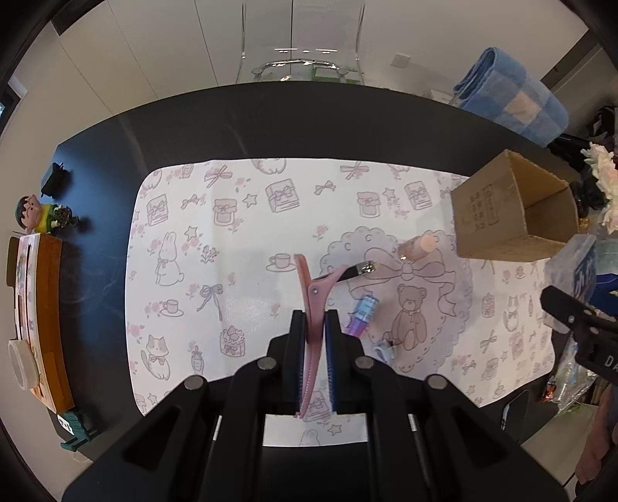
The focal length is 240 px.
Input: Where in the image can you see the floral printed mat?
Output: 240,270
